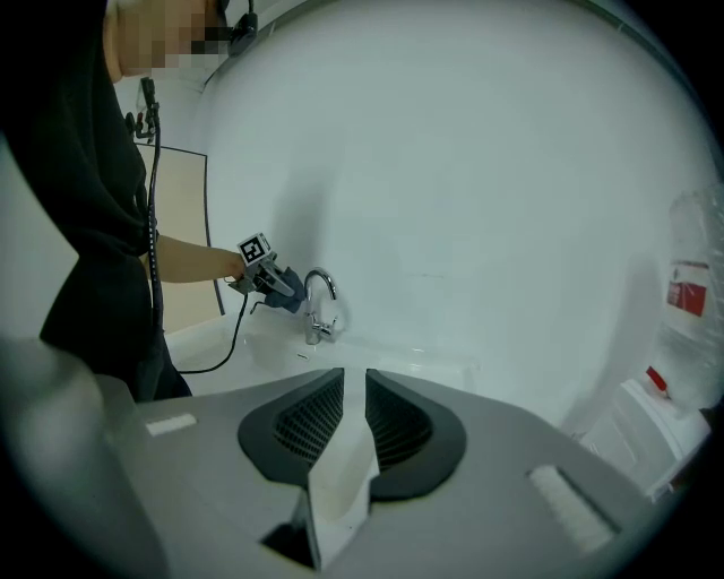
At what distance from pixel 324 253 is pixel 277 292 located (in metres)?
0.202

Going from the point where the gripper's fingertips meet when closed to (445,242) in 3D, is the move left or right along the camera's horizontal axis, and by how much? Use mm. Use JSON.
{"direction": "right", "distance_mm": 232}

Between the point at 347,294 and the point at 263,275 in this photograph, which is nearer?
the point at 263,275

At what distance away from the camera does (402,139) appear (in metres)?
0.393

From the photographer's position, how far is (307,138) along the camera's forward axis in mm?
502

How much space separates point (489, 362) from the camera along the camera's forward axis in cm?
39.8

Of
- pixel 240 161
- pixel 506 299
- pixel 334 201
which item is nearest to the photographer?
pixel 506 299

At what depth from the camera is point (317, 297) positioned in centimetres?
59.7

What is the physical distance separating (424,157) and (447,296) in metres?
0.387

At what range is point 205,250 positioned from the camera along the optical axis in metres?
0.338

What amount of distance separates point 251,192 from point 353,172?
20.20 inches

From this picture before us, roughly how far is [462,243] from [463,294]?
13.3 cm

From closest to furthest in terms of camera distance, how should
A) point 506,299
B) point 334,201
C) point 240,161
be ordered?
point 506,299 < point 334,201 < point 240,161

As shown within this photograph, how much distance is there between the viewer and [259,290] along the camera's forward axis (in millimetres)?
447

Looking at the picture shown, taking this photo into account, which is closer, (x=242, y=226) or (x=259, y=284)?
(x=259, y=284)

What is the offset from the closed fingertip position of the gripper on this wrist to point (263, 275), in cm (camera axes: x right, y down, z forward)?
(-24.4, -8.2, 30.8)

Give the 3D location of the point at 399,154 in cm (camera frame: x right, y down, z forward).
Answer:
(11.9, -37.6, 40.6)

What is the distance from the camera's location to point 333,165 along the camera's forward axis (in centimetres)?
48.6

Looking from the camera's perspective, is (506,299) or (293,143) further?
(293,143)

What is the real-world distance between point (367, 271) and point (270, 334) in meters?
0.458

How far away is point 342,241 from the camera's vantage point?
52.0cm

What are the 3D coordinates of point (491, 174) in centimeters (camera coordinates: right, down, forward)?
(34.4, -28.8, 32.5)

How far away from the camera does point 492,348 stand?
0.391 m

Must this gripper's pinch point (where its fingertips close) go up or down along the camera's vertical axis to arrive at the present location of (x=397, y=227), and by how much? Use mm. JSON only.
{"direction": "up", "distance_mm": 214}

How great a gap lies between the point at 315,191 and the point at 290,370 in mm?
629

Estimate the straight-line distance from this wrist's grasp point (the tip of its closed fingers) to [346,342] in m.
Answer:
0.479

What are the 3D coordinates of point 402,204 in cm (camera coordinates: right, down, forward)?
(12.0, -22.5, 43.1)
